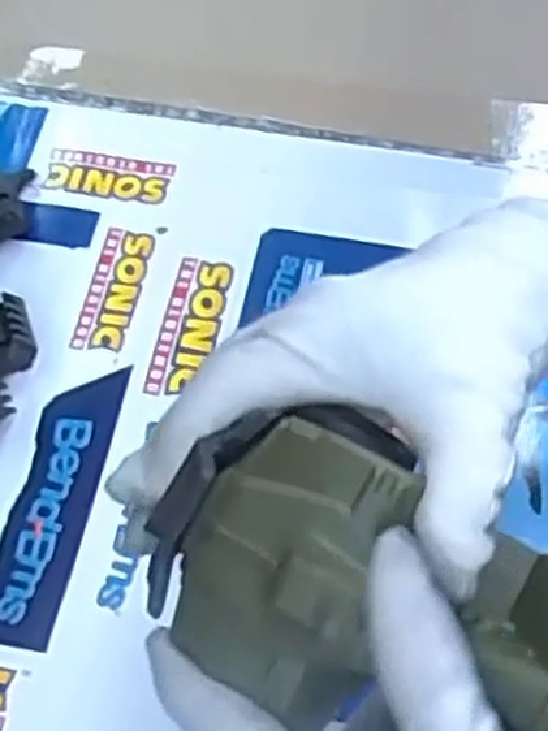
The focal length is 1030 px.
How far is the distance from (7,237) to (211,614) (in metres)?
0.37

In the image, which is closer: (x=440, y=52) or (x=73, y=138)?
(x=73, y=138)

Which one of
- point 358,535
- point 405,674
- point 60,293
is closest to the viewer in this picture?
point 405,674

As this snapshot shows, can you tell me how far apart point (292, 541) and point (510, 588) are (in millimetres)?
80

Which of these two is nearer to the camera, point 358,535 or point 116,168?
point 358,535

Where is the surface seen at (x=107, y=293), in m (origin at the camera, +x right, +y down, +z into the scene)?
(-0.095, -0.043, 0.607)

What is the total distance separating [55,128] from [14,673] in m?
0.32

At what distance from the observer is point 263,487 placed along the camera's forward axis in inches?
11.89

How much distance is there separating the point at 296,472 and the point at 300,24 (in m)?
1.15

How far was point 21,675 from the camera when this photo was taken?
53.0 cm

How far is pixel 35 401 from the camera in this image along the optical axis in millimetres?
585

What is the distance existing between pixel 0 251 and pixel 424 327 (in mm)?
364

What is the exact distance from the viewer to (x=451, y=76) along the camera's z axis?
4.591 ft

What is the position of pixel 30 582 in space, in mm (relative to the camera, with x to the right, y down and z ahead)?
(-121, 108, 547)

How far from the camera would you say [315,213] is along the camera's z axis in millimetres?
610

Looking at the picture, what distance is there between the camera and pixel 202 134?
64.0 centimetres

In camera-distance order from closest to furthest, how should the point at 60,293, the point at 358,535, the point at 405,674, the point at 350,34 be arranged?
the point at 405,674
the point at 358,535
the point at 60,293
the point at 350,34

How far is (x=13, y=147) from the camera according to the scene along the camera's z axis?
2.138 ft

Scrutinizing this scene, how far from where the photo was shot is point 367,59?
1.38m

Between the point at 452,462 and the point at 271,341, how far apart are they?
0.230ft

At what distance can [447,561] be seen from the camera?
286 mm

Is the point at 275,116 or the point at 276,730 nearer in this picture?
the point at 276,730

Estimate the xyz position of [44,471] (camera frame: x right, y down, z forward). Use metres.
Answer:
(-0.120, 0.055, 0.569)
